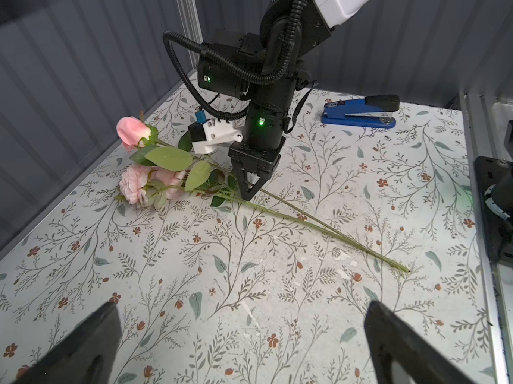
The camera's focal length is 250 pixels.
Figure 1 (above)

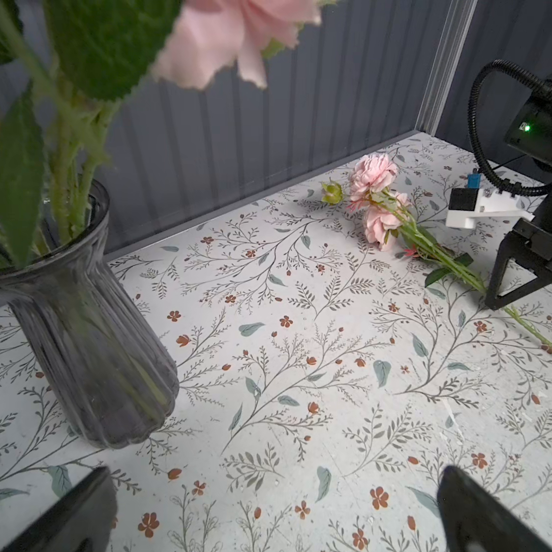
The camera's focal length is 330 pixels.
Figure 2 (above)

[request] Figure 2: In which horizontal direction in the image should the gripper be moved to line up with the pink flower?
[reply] right
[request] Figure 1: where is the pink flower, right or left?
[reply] left
